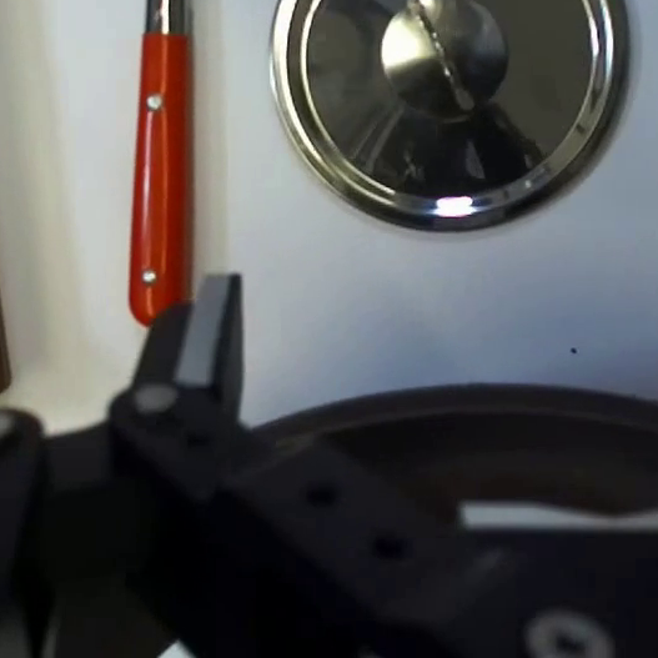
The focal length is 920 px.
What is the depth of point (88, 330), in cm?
28.8
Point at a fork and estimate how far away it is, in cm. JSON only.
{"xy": [162, 250], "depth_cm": 26.7}
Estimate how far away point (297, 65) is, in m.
0.27
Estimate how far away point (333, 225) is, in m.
0.27
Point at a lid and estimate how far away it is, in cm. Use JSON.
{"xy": [451, 10], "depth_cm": 25.7}
